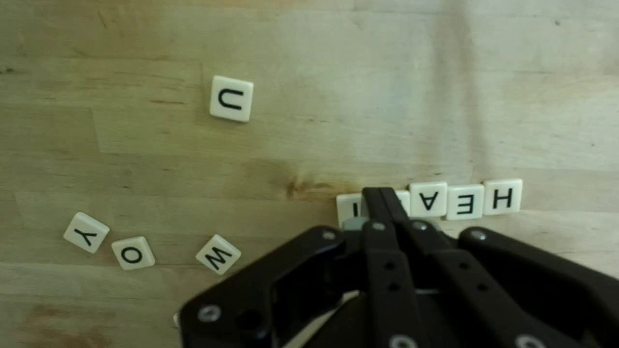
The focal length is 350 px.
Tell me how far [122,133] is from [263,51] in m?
0.08

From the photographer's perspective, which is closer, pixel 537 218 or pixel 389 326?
pixel 389 326

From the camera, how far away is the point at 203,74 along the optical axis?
16.5 cm

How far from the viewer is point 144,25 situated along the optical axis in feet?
0.52

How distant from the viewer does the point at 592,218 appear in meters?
0.19

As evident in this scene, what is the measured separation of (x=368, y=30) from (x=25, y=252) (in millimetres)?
223

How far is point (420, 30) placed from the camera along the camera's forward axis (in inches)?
6.17

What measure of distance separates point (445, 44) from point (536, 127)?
0.203 feet

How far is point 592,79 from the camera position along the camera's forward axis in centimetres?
16.3

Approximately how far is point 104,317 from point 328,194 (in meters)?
0.16

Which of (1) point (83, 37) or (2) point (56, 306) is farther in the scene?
(2) point (56, 306)

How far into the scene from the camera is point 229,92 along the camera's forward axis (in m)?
0.16

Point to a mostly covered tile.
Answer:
[404,200]

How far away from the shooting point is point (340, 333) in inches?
3.23

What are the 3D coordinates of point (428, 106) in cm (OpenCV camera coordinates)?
(5.6, -3.3, 16.9)

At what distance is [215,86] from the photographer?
0.16 m

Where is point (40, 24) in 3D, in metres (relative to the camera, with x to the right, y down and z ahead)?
(-0.121, -0.067, 0.159)

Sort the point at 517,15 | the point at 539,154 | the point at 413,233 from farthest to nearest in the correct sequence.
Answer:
1. the point at 539,154
2. the point at 517,15
3. the point at 413,233
